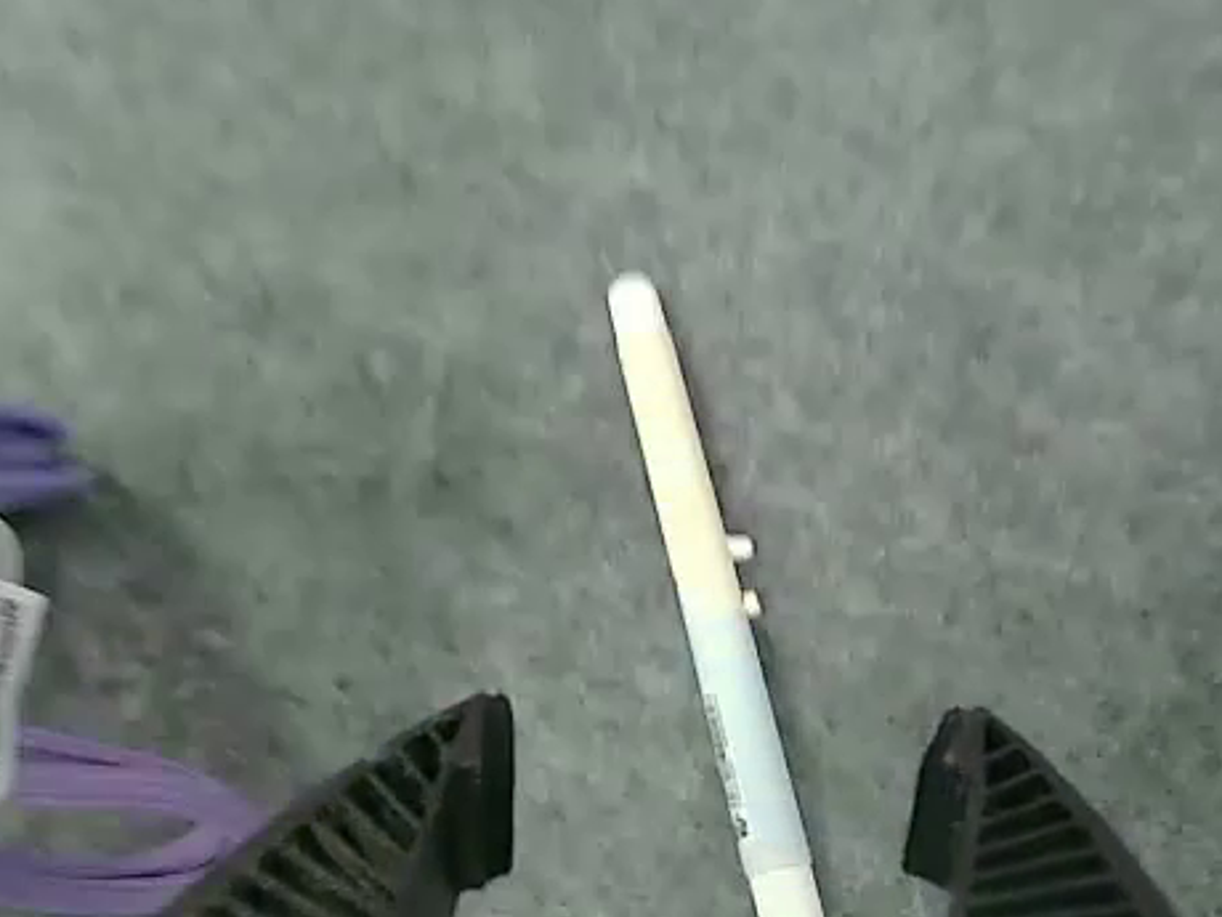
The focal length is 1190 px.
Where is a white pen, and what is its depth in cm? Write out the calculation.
Position in the image: (681, 503)
Edge pixels: (684, 624), (759, 605)
Apparent size = sqrt((759 - 684)^2 + (624 - 605)^2) = 77 px
True size ≈ 1.6 cm
Depth = focal length * true size / apparent size = 1190 * 1.6 / 77 = 24.7 cm
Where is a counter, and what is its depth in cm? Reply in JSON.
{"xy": [1119, 264], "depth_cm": 27.2}
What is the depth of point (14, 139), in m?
0.298
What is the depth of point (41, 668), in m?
0.241
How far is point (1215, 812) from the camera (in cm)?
22.2
